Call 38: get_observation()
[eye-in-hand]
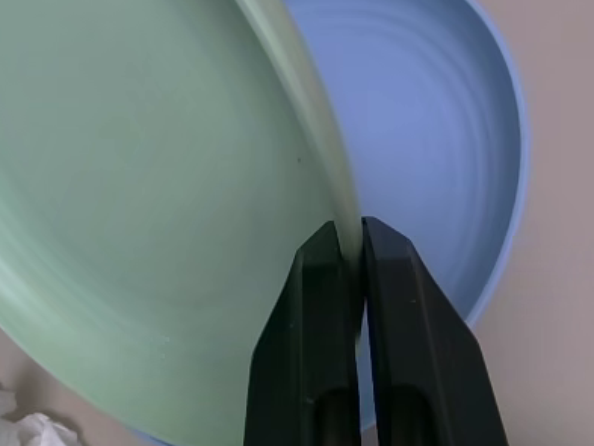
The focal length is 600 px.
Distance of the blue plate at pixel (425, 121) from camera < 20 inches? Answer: yes
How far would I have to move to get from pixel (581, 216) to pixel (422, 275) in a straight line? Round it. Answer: 4 inches
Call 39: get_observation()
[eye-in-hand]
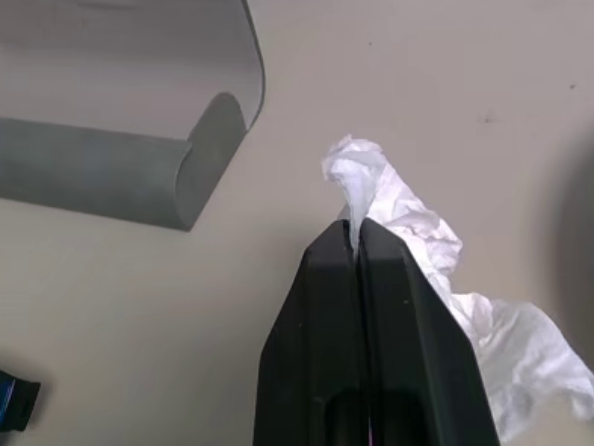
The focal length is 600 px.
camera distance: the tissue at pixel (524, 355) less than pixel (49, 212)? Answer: yes
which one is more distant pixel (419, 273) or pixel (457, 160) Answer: pixel (457, 160)
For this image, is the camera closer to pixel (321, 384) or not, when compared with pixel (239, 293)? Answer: yes
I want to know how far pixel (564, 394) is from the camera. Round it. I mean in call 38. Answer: 7 inches
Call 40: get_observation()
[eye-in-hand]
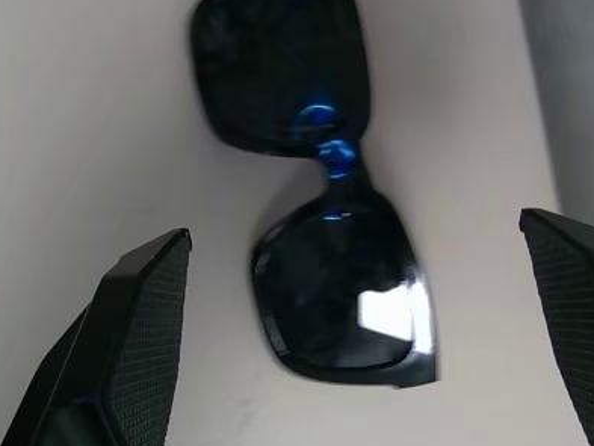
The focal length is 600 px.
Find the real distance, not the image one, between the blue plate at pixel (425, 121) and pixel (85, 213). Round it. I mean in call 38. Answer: 5 inches
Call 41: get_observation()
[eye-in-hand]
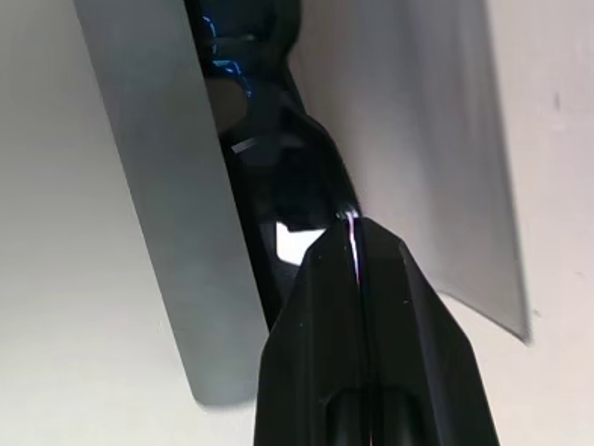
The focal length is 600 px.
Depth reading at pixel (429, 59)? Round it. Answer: 6 inches
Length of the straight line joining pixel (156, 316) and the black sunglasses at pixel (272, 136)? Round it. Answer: 3 inches
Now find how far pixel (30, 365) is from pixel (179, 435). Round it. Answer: 2 inches
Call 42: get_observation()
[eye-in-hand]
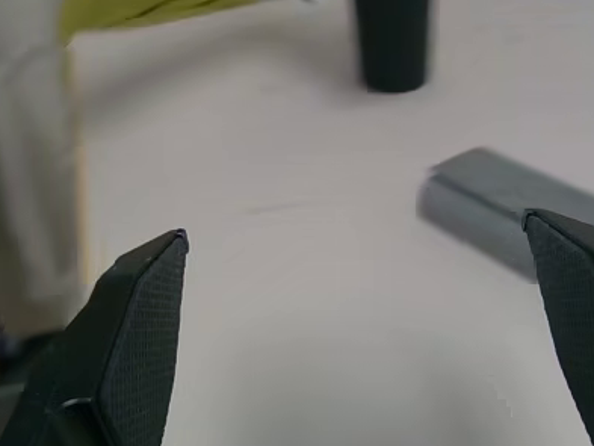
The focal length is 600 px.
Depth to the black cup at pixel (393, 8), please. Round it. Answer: 18 inches
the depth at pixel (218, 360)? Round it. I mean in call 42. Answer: 11 inches
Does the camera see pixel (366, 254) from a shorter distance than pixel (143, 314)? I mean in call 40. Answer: no
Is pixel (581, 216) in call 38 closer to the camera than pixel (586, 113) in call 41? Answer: yes
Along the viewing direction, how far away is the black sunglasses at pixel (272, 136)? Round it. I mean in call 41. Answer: 5 inches
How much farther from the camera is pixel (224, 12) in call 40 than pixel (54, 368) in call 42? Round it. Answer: 4 inches
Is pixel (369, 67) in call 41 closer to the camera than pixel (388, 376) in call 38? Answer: no
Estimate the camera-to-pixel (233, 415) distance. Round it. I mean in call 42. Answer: 10 inches
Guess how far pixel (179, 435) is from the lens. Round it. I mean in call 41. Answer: 7 inches
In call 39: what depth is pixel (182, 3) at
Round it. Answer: 9 inches
